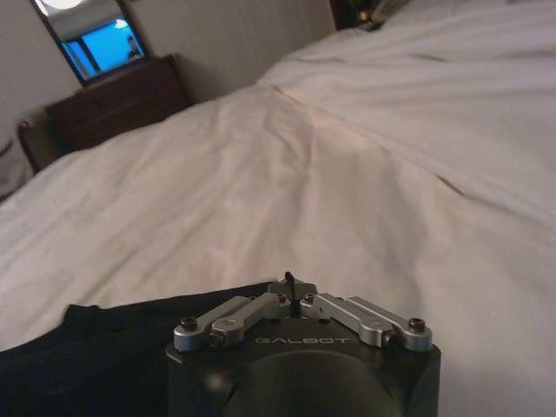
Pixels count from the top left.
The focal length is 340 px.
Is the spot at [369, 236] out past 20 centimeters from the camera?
Yes.
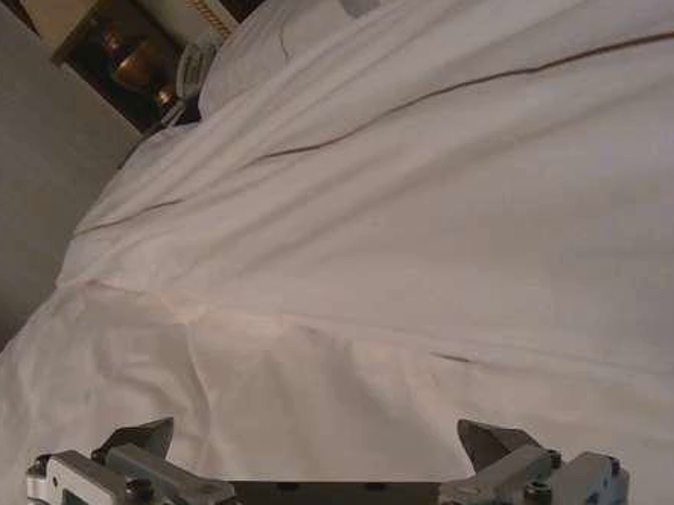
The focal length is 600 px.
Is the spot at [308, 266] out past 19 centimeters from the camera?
Yes.
